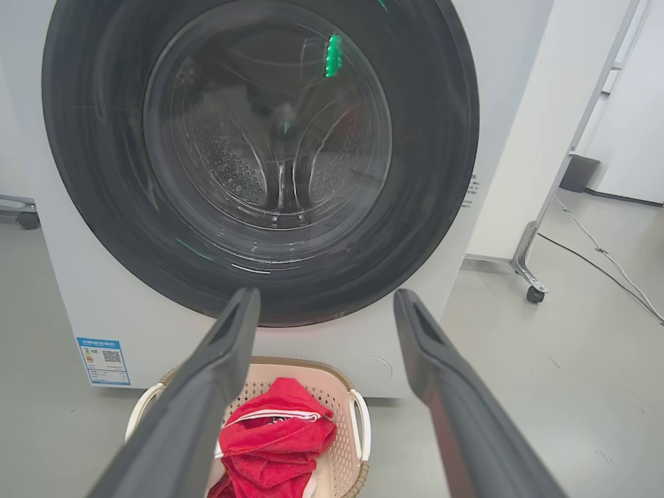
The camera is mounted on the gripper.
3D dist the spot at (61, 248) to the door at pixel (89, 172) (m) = 0.13
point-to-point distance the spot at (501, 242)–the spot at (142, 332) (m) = 1.10
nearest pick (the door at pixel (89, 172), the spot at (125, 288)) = door at pixel (89, 172)
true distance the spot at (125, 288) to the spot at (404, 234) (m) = 0.39
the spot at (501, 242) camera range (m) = 1.16
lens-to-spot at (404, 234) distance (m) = 0.43
